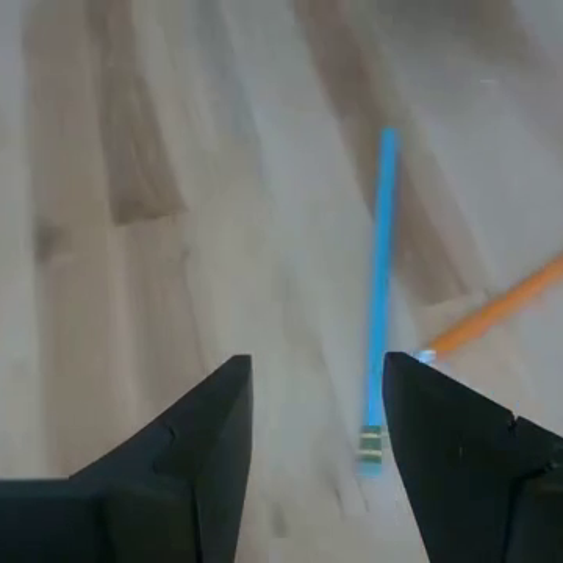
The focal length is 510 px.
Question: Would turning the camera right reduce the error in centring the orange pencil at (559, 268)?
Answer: yes

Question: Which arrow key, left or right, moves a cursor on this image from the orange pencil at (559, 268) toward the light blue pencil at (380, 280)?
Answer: left

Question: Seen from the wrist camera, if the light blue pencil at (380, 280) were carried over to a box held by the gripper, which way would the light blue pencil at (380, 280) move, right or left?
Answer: left

